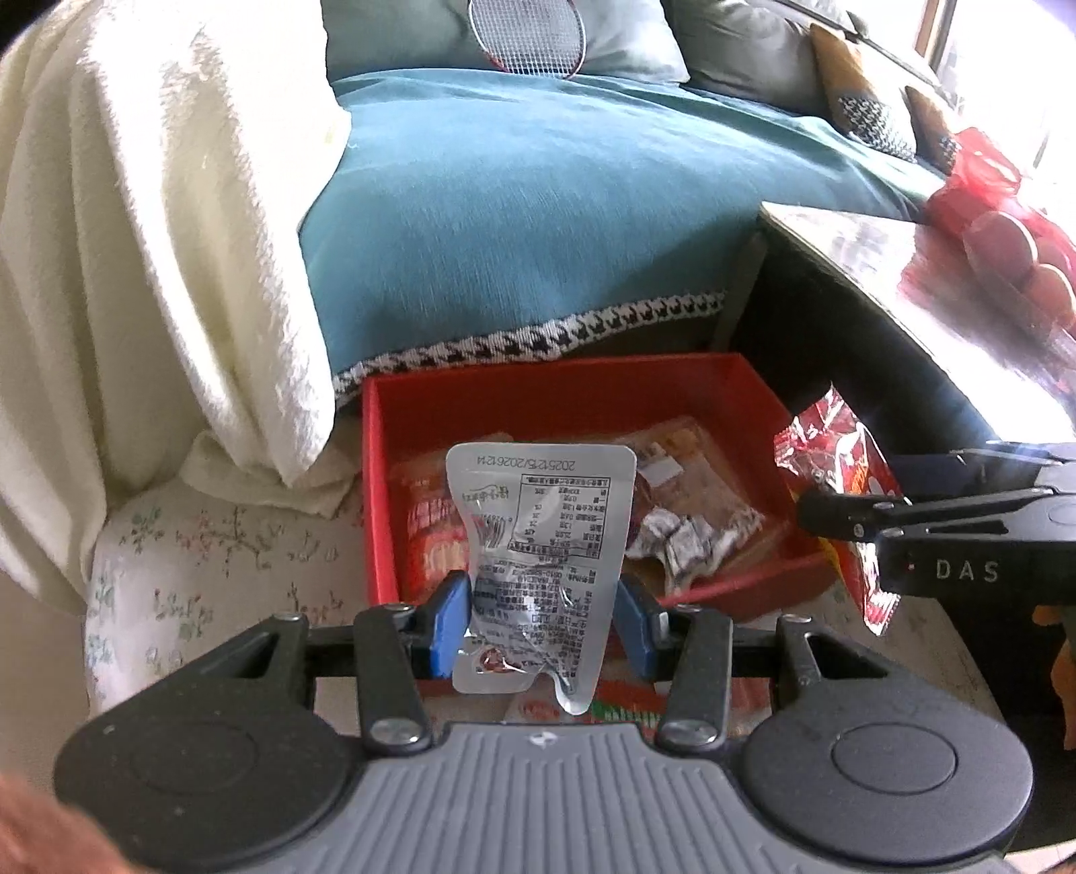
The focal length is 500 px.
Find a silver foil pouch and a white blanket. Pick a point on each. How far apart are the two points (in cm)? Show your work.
Silver foil pouch: pixel (541, 538), depth ≈ 14.7 cm
White blanket: pixel (155, 235), depth ≈ 15.3 cm
Gap in the image plane ≈ 20.8 cm
Depth gap = 15.3 - 14.7 = 0.6 cm
Straight-line distance = √(gap in the image plane² + depth gap²) = √(20.8² + 0.6²) = 20.8 cm
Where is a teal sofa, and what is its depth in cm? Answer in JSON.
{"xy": [538, 222], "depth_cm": 28.3}
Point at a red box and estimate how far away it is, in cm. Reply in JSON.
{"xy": [538, 386], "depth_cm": 33.3}
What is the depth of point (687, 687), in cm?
7.1
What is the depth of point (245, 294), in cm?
20.1
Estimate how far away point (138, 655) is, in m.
0.211
